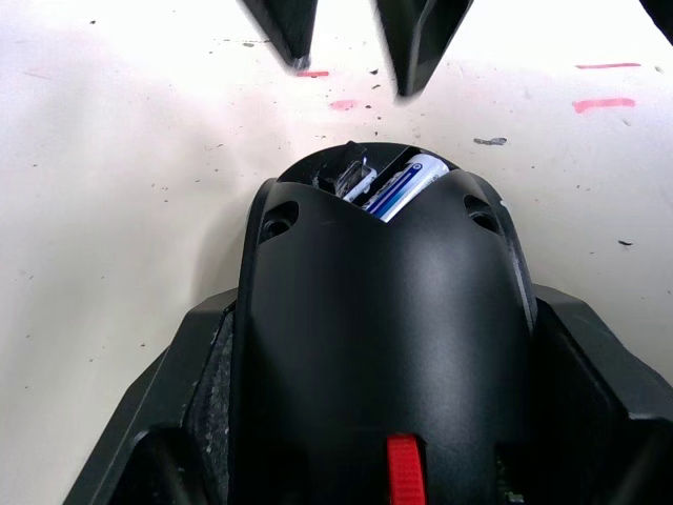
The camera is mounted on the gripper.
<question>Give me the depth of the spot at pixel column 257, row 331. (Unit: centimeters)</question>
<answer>7.2 cm</answer>
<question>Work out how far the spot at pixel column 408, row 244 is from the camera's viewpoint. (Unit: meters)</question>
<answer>0.080 m</answer>
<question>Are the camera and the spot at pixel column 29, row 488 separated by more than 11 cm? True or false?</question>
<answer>False</answer>
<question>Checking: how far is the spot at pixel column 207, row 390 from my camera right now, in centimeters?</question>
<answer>6.2 cm</answer>
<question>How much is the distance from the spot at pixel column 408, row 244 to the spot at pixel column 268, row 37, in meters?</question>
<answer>0.057 m</answer>
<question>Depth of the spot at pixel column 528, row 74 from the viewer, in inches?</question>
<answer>5.6 in</answer>
